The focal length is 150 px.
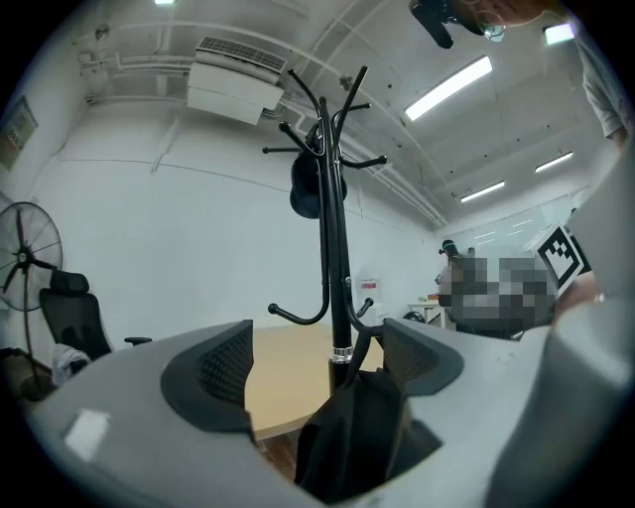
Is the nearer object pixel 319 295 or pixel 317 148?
pixel 317 148

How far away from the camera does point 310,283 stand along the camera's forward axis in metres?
1.472

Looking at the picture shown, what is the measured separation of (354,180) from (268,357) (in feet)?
8.395

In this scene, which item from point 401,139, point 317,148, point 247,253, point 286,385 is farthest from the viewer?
point 401,139

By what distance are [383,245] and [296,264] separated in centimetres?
157.7

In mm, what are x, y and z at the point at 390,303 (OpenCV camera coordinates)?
(1109, 819, 2106)

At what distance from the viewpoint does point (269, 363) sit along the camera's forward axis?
55.6 cm

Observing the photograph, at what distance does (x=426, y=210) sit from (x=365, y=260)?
245.7cm

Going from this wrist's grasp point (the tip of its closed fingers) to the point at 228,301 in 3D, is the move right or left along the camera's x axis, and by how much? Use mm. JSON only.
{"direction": "left", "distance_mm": 707}

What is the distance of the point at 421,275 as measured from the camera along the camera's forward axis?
2.968 meters

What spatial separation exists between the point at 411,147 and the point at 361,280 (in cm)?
293.5

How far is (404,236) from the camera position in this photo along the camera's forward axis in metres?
2.866

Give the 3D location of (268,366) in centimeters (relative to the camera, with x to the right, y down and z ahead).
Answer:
(-21.5, 50.1, 52.8)

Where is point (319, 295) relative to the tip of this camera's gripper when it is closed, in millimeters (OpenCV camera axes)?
(8, 413, 1395)

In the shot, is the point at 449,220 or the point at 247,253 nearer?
the point at 247,253

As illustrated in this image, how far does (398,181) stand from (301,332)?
2.732 metres

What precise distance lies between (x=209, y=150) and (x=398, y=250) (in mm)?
3118

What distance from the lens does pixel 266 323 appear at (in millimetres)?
1151

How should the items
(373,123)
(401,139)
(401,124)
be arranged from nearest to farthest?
(401,124), (373,123), (401,139)

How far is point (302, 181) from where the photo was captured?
1.005ft

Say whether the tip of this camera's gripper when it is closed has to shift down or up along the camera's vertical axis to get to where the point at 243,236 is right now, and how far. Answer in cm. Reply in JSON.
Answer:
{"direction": "up", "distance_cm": 17.1}

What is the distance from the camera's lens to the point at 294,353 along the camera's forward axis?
2.196ft

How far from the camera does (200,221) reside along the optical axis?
1025 millimetres

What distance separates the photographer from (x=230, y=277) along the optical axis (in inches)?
42.63

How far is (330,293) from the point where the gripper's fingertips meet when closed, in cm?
13.3

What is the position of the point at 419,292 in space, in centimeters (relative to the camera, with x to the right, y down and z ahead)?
(212.5, 89.0, 274.9)

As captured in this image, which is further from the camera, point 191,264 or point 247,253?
point 247,253
